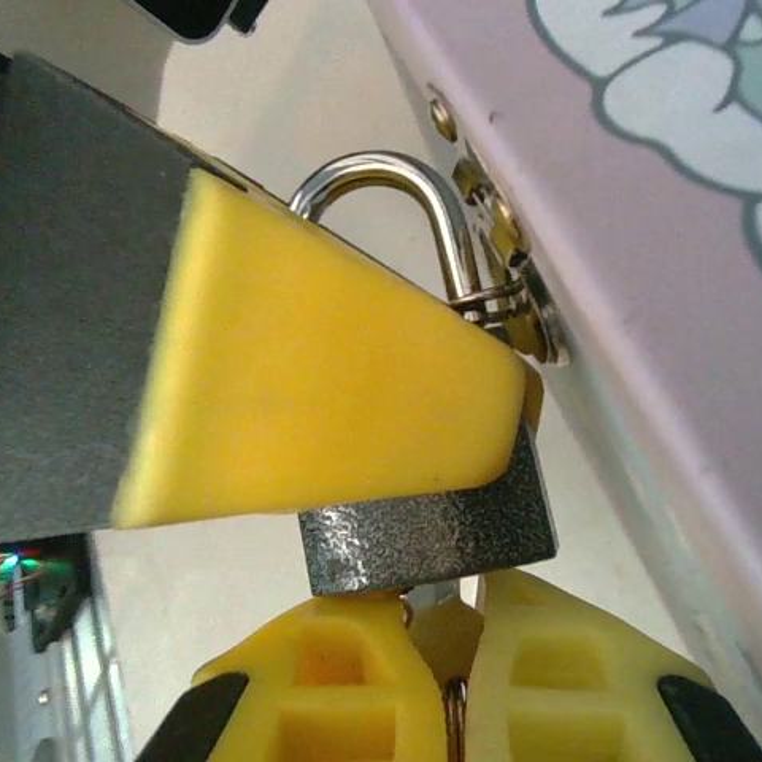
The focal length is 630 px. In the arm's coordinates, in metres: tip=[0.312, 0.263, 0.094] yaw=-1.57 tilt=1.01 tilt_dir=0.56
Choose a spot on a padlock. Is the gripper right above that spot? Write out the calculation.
Padlock: pixel (423, 540)
Going straight down, the gripper lands at: (451, 604)
Offset right in the image ≈ 0.009 m (measured parallel to the ground, though from here the point appears left of the landing spot)
Offset up in the image ≈ 0.008 m
Image right, in the arm's axes = (cos(yaw), sin(yaw)) = (cos(-1.57), sin(-1.57)) = (0.001, -1.000)
Image up, in the arm's axes = (-sin(yaw), cos(yaw)) = (1.000, 0.001)
Move = offset right · image right + offset up · image up = 0.009 · (0.001, -1.000) + 0.008 · (1.000, 0.001) = (0.008, -0.009) m
New position = tip + move = (0.312, 0.263) + (0.008, -0.009) = (0.320, 0.254) m
Length of the move = √(0.008² + (-0.009)²) = 0.012 m
Lined up (within 0.02 m)? 0.012 < 0.02, so yes
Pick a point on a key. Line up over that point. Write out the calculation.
Key: pixel (448, 642)
Going straight down, the gripper lands at: (451, 604)
Offset right in the image ≈ 0.011 m
Offset up in the image ≈ -0.004 m
Image right, in the arm's axes = (cos(yaw), sin(yaw)) = (cos(-1.57), sin(-1.57)) = (0.001, -1.000)
Image up, in the arm's axes = (-sin(yaw), cos(yaw)) = (1.000, 0.001)
Move = offset right · image right + offset up · image up = 0.011 · (0.001, -1.000) + (-0.004) · (1.000, 0.001) = (-0.004, -0.011) m
New position = tip + move = (0.312, 0.263) + (-0.004, -0.011) = (0.308, 0.252) m
Length of the move = √((-0.004)² + (-0.011)²) = 0.012 m
Lined up to begin with (within 0.02 m)? 0.012 < 0.02, so yes
